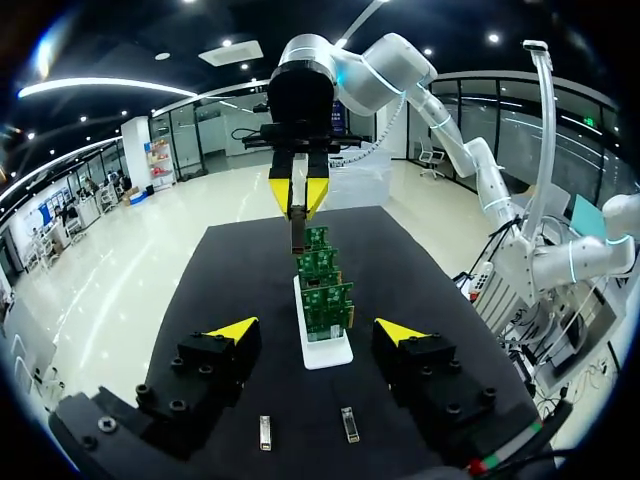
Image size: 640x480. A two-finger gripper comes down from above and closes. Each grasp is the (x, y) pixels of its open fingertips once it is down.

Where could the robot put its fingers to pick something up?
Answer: [[297, 307], [355, 297]]

